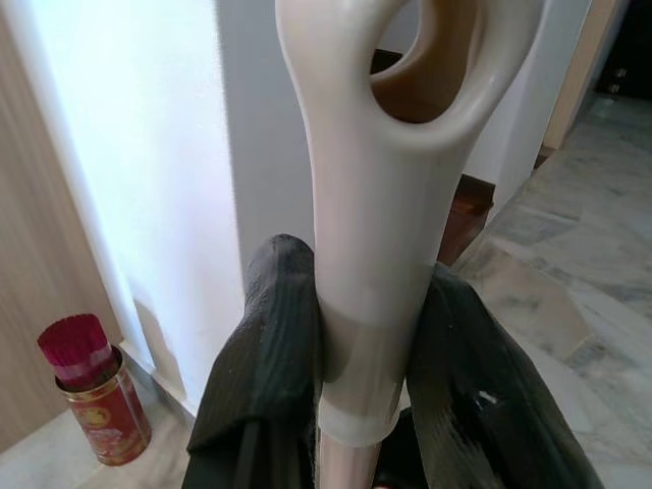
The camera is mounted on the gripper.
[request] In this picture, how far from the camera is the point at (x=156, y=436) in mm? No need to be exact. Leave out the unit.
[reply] 863
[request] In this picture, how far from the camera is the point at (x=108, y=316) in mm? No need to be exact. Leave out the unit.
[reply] 893
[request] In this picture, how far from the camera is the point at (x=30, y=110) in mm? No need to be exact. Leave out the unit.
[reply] 664
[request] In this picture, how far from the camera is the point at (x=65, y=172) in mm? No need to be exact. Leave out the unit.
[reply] 733
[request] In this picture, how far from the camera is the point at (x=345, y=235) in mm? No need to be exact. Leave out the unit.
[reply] 64
